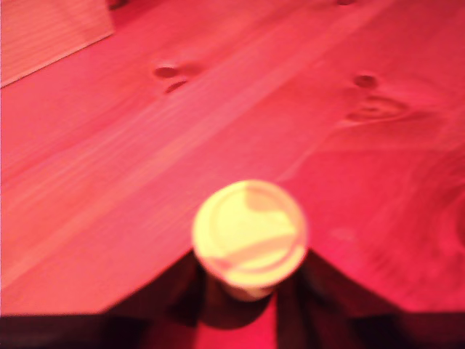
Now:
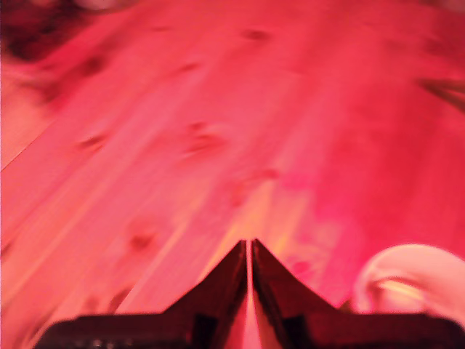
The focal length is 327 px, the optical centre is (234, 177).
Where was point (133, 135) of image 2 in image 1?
[246, 73]
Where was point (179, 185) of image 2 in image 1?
[337, 174]
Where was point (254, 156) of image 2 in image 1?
out of view
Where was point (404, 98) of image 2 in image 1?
out of view
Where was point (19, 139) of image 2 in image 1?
[53, 37]
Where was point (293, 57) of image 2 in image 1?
out of view
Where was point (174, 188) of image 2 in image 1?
[326, 177]
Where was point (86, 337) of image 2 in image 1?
on the gripper
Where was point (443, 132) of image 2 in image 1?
out of view
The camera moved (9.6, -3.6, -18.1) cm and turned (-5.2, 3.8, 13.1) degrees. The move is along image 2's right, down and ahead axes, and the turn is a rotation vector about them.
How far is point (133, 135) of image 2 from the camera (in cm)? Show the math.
Match in image 1: (246, 73)
Lens distortion: small
Without the rotation = (246, 73) rotated by (5.2, -3.8, -13.1) degrees = (196, 42)
Shift in y = 42 − 135 = -93 px
Pixels from centre = 42 − 177 = -135 px
Depth = (focal length × move down − pixels from centre × move ahead) ÷ shift = (327 × (-3.6) − (-135) × (-18.1)) ÷ (-93) = (-1177.2 − 2443.5) ÷ (-93) = -3620.7 ÷ (-93) = 38.9 cm
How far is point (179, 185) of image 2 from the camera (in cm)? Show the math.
Match in image 1: (337, 174)
Lens distortion: small
Without the rotation = (337, 174) rotated by (5.2, -3.8, -13.1) degrees = (308, 124)
Shift in x = 308 − 179 = 129 px
Pixels from centre = 308 − 234 = 74 px
Depth = (focal length × move right − pixels from centre × move ahead) ÷ shift = (327 × 9.6 − 74 × (-18.1)) ÷ 129 = (3139.2 − (-1339.4)) ÷ 129 = 4478.6 ÷ 129 = 34.7 cm
